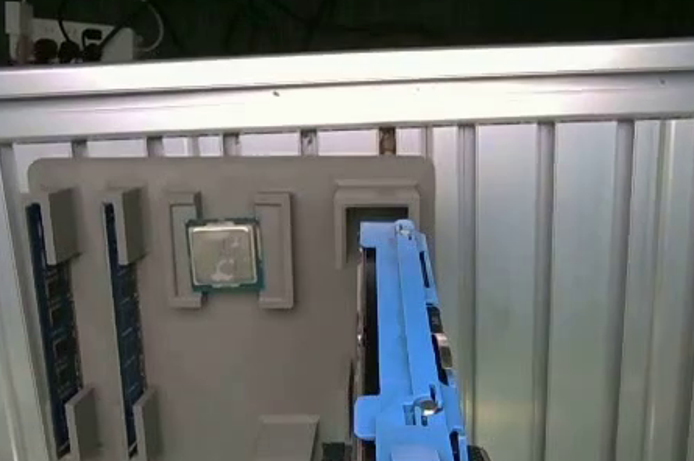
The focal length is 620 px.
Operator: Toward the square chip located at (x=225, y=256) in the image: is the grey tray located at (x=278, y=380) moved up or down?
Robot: Up
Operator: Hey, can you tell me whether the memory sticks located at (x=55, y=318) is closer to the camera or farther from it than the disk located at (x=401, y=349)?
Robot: Farther
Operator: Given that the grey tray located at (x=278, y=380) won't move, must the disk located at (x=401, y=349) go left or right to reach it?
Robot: Left
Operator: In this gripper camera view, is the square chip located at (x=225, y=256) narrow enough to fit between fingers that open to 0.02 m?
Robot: No
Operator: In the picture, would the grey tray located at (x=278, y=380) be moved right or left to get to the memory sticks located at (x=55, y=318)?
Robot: Left
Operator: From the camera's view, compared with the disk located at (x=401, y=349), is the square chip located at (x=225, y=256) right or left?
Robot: Left
